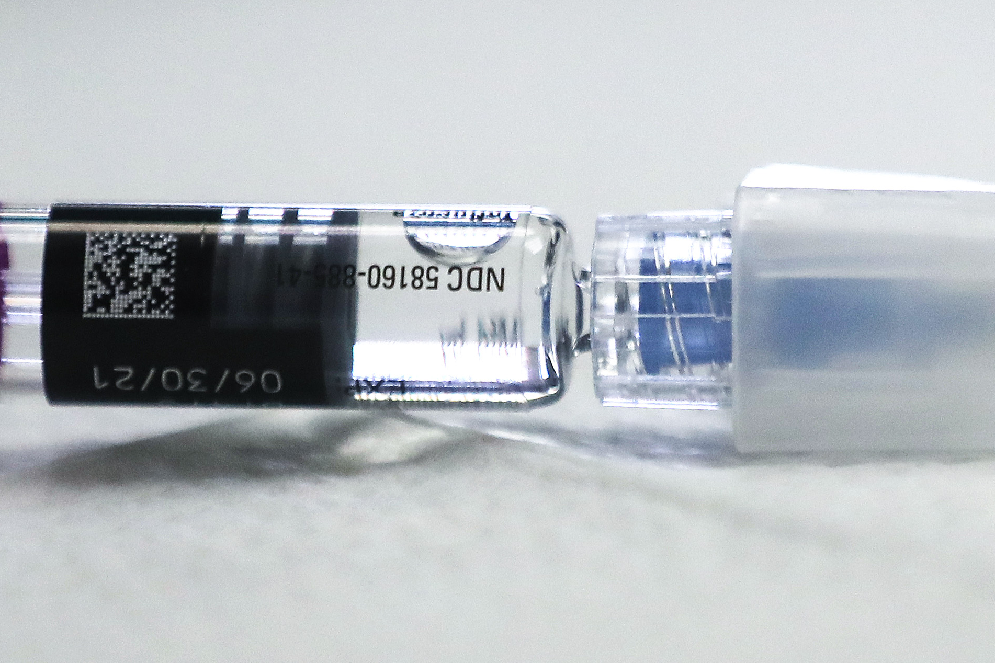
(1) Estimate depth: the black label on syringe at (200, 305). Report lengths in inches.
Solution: 4.9 in.
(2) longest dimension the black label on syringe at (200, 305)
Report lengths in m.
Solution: 0.013 m.
